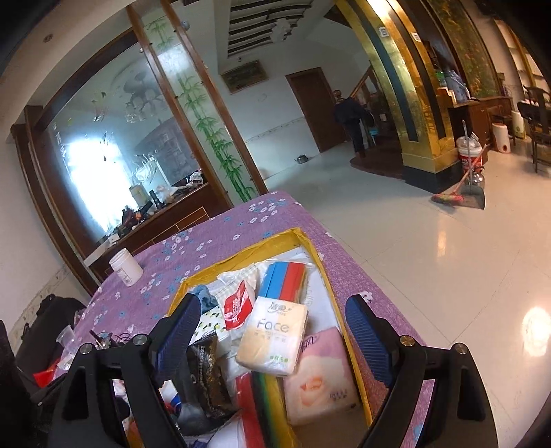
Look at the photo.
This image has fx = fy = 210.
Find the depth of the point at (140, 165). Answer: 1206 mm.
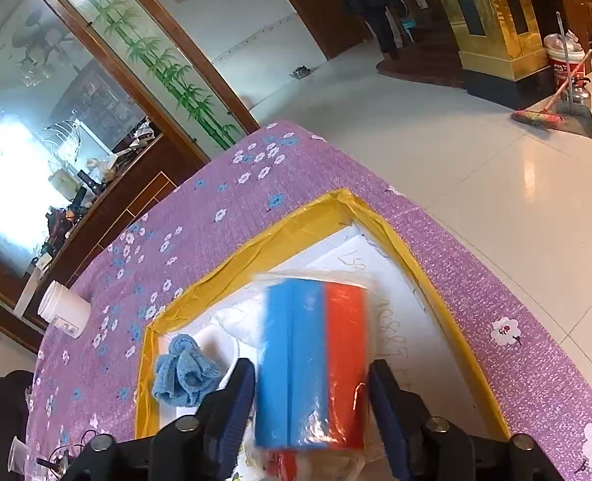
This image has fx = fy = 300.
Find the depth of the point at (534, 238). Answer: 859 mm.
